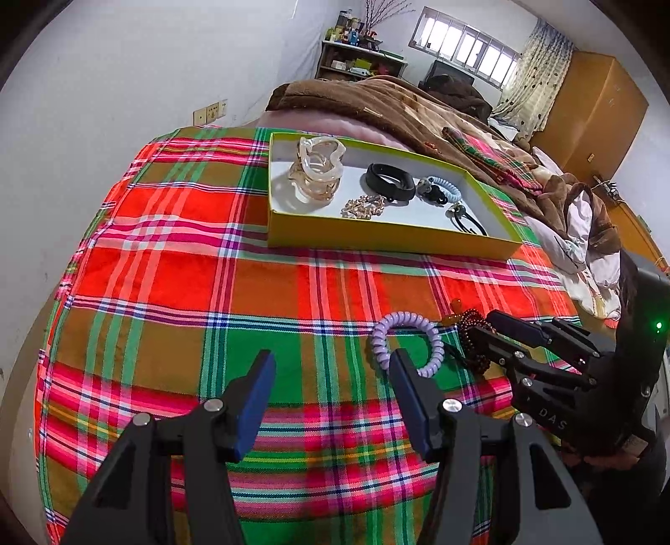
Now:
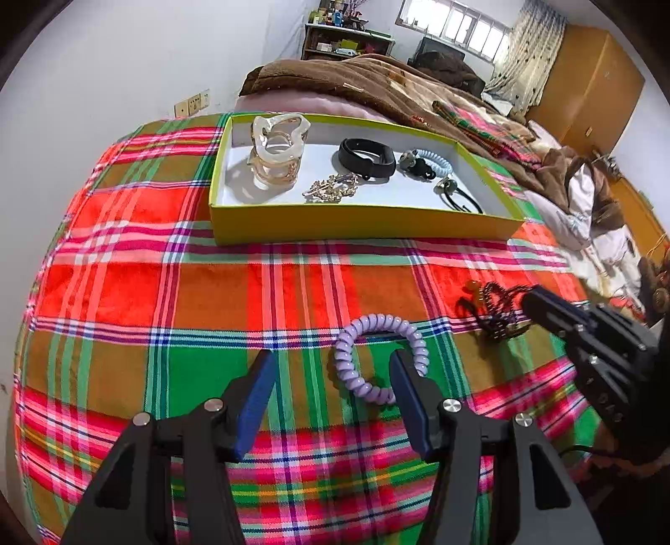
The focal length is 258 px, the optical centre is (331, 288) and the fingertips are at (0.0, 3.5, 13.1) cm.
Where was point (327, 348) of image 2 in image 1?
[364, 336]
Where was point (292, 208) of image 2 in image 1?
[333, 221]
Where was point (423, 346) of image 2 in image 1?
[439, 340]
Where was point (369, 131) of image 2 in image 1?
[391, 157]
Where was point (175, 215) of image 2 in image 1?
[224, 216]
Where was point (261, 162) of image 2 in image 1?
[307, 178]
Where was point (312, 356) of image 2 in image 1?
[352, 342]
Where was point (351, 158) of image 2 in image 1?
[378, 181]
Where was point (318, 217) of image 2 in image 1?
[354, 230]
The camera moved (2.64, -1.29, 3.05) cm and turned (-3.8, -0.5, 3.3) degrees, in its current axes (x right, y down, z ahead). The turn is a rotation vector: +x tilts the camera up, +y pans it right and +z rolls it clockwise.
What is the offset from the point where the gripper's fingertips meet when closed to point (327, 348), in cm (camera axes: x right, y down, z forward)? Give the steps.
Match in image 1: (364, 336)
Lens distortion: small
Without the rotation = (364, 336) rotated by (3.8, 0.5, -3.3) degrees = (368, 317)
Parallax in x = 368 - 327 = 41 px
Pixels from centre = 368 - 331 = 37 px
Depth = (focal length × move right - pixels from centre × move ahead) / parallax = (258 × 2.64 - 37 × 3.05) / 41 = (681.12 - 112.85) / 41 = 568.27 / 41 = 13.9 cm
Right of the camera = (x - centre x) × depth / focal length = (327 - 331) × 13.9 / 258 = -0.2 cm
Down from the camera = (y - centre y) × depth / focal length = (348 - 288) × 13.9 / 258 = 3.2 cm
Offset = (right, down, depth) - fingertips = (-0.2, 3.2, 13.9) - (0.0, 3.5, 13.1) = (-0.2, -0.3, 0.8) cm
Between the fingers? maybe
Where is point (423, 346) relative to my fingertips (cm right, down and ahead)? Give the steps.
Match in image 1: (439, 340)
Lens distortion: small
Without the rotation = (439, 340) rotated by (3.8, 0.5, -3.3) degrees = (443, 316)
Parallax in y = 316 - 346 = -30 px
Pixels from centre = 316 - 288 = 28 px
Depth = (focal length × move down - pixels from centre × move ahead) / parallax = (258 × (-1.29) - 28 × 3.05) / (-30) = (-332.82 - 85.4) / (-30) = -418.22 / (-30) = 13.9 cm
Right of the camera ≈ 5.3 cm
Down from the camera ≈ 3.4 cm
Offset = (right, down, depth) - fingertips = (5.3, 3.4, 13.9) - (0.0, 3.5, 13.1) = (5.3, -0.1, 0.8) cm
Between the fingers? no
